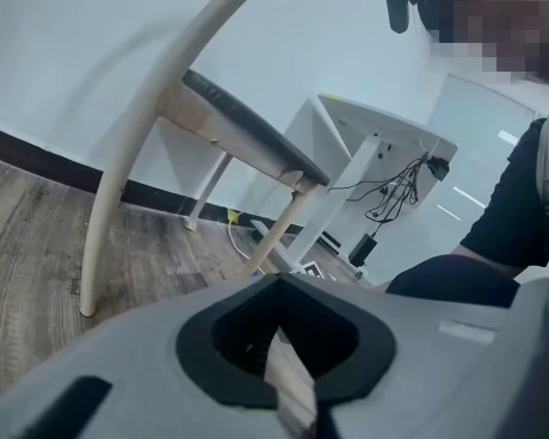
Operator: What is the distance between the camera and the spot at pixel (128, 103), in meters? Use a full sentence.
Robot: Seen from the camera, the spot at pixel (128, 103) lies at a depth of 0.351m.
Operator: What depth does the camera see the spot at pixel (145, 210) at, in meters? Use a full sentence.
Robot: Along the camera's viewing axis, the spot at pixel (145, 210) is 0.563m out.
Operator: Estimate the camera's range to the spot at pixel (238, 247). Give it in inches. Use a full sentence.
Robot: The spot at pixel (238, 247) appears at a camera distance of 30.4in.
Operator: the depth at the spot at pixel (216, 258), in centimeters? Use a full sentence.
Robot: From the lens, the spot at pixel (216, 258) is about 63.0cm away.
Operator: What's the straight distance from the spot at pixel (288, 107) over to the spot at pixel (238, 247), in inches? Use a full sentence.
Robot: The estimated distance from the spot at pixel (238, 247) to the spot at pixel (288, 107) is 25.4in.
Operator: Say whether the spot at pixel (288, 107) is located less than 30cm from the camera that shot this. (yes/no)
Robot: no
